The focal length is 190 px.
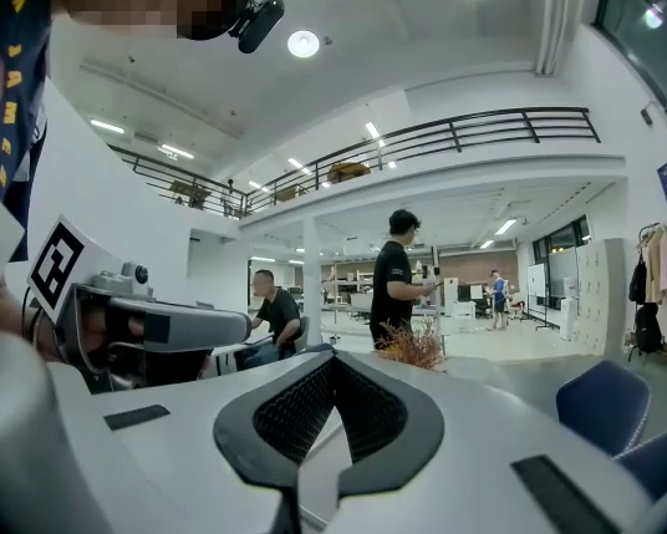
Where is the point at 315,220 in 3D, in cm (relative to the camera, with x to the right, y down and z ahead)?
(-33.3, -84.5, 338.8)

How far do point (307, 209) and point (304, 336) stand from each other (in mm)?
2419

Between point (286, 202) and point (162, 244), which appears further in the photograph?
point (286, 202)

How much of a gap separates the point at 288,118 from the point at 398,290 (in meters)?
4.861

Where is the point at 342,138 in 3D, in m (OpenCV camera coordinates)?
(0.261, -3.672, 4.757)

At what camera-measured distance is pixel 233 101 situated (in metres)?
3.582

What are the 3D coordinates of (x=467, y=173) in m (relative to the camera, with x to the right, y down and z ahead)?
(1.734, -1.205, 1.980)

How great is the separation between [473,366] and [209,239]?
5.648 m

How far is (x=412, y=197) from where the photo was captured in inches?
97.74

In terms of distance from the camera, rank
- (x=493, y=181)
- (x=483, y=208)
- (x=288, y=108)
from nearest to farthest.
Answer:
(x=493, y=181)
(x=483, y=208)
(x=288, y=108)

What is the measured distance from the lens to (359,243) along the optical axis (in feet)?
9.207

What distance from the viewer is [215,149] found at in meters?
5.205

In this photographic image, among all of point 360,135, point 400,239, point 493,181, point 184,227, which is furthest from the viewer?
point 360,135

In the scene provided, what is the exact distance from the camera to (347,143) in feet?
16.165

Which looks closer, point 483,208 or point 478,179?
point 478,179

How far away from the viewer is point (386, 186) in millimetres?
2579

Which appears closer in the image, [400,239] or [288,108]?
[400,239]

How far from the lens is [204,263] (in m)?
4.449

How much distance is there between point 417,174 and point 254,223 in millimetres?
3639

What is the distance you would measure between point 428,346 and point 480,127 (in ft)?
11.084

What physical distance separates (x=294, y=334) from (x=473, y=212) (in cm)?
387.4

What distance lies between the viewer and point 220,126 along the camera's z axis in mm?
4267

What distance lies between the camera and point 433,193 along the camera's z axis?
2327 mm
